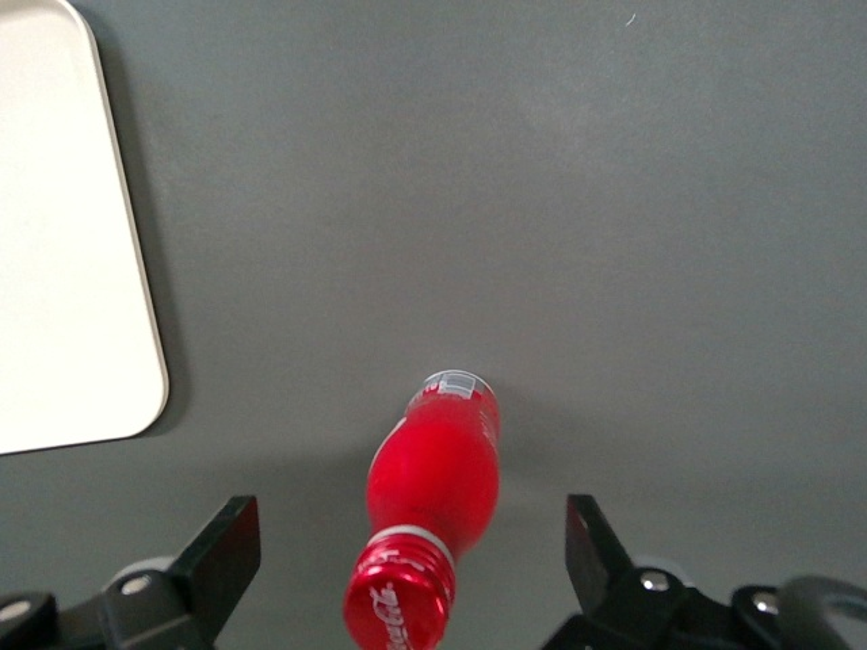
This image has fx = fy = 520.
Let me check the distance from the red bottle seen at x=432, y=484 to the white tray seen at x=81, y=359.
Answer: 10.9 inches
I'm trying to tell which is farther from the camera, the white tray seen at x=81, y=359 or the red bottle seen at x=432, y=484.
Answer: the white tray
